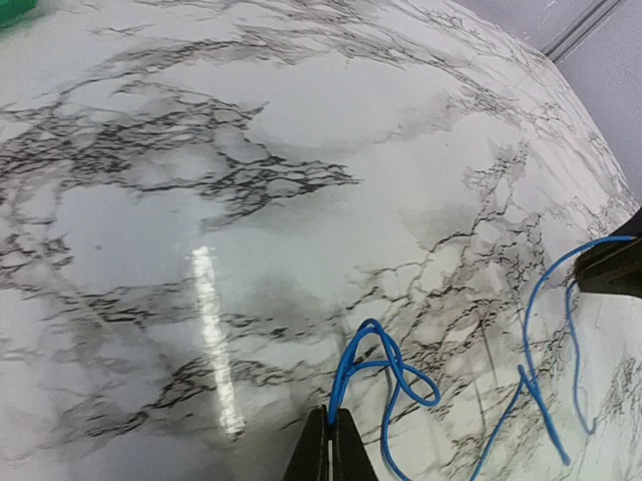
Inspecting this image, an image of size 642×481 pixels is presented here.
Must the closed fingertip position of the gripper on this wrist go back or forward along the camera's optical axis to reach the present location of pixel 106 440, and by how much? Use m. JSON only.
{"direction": "back", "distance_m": 0.017}

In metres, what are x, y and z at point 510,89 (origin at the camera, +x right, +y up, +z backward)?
(0.189, 0.163, -0.290)

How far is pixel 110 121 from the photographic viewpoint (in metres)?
0.116

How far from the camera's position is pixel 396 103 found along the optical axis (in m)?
0.190

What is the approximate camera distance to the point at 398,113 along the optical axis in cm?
18.6

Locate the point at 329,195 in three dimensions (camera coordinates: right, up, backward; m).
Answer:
(0.001, 0.022, -0.142)

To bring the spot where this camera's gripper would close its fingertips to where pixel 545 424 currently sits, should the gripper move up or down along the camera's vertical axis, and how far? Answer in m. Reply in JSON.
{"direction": "down", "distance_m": 0.043}

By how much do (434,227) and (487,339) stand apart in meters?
0.060

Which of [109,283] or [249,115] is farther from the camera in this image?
[249,115]

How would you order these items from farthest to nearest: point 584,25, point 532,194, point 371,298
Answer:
1. point 584,25
2. point 532,194
3. point 371,298

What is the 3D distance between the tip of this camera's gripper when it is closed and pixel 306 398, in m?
0.015

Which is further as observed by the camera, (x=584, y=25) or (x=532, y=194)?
(x=584, y=25)

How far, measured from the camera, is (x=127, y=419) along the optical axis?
8.2cm

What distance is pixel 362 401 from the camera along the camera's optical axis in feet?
0.369

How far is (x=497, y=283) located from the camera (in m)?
0.162

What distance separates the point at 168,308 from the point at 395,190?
113 millimetres

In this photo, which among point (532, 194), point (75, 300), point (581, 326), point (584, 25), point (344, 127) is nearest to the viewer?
point (75, 300)

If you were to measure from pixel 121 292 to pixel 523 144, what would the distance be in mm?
293

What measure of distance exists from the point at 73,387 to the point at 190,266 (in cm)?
5.7

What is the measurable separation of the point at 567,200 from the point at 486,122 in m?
0.104

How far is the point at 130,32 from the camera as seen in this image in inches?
5.43

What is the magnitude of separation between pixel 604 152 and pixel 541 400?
45.4cm

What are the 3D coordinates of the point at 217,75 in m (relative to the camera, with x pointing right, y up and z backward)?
(-0.054, 0.084, -0.146)

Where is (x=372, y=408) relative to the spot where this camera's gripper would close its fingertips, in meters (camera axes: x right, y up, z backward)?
(0.015, -0.005, -0.020)

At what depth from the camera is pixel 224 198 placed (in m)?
0.123

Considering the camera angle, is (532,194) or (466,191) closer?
(466,191)

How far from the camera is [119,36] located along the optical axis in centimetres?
13.4
